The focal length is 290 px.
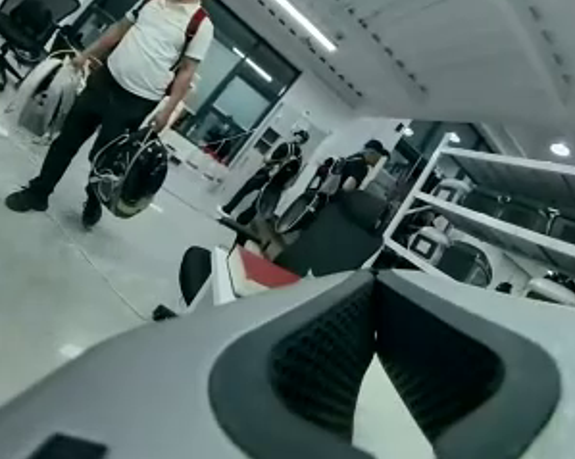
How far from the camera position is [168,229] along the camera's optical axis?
255.2 centimetres

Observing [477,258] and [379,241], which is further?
[477,258]

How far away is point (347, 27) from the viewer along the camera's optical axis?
105.53 inches

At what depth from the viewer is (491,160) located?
5.018 feet

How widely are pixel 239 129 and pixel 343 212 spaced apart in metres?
3.30

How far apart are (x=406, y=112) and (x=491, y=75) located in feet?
5.69

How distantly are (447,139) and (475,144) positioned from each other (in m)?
4.20

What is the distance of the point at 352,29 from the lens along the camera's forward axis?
2.69 meters

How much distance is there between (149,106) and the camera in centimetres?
144.8

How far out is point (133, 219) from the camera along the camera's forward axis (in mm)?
2281

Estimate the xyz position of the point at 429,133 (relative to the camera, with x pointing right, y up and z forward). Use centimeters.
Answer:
(290.4, 188.3, 524.7)

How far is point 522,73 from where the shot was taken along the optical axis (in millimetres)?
1687

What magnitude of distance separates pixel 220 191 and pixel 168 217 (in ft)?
5.96

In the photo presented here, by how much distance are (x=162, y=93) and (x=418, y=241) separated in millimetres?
1909

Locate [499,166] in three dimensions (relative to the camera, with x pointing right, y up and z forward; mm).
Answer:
(1358, 337, 1535)

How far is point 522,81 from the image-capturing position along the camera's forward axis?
69.63 inches

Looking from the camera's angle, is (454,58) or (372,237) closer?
(372,237)

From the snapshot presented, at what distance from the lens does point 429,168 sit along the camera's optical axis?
199.9 centimetres

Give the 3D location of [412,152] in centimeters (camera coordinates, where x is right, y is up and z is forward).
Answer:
(249.0, 146.8, 532.7)

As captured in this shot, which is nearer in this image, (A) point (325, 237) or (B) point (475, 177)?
(A) point (325, 237)

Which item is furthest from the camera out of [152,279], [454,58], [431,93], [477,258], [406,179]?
[406,179]

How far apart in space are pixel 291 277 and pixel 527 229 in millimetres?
1374

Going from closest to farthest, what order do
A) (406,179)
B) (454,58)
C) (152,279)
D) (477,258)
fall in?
(477,258)
(152,279)
(454,58)
(406,179)
